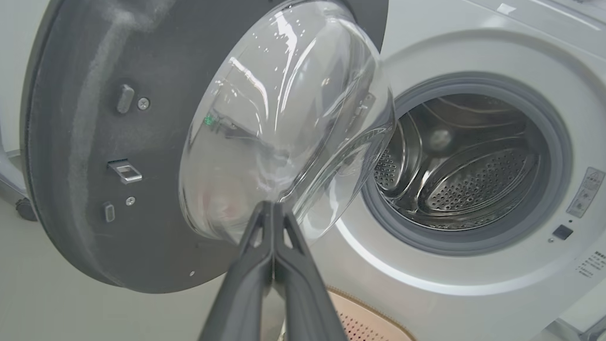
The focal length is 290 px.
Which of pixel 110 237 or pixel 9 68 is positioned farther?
pixel 9 68

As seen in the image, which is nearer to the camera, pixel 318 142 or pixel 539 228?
pixel 318 142

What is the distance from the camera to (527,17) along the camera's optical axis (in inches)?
15.84

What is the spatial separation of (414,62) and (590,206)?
13.76 inches

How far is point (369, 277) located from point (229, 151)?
1.653ft

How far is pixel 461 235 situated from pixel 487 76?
28.3cm

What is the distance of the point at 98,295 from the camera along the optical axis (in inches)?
20.88

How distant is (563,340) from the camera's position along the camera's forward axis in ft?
3.704

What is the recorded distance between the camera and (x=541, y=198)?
484 mm

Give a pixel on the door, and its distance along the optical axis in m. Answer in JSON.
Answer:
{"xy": [95, 132], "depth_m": 0.160}

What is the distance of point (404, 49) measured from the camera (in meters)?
0.482

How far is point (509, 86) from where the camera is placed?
0.457 m

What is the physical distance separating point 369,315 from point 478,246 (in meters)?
0.251

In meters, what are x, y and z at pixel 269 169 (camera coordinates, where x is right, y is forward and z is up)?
(-0.026, 0.231, 0.000)

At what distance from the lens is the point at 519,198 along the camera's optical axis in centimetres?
51.5

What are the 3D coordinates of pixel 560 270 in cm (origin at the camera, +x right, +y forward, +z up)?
(41.8, 49.5, -16.3)

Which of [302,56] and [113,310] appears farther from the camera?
[113,310]

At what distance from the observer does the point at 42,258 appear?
21.09 inches
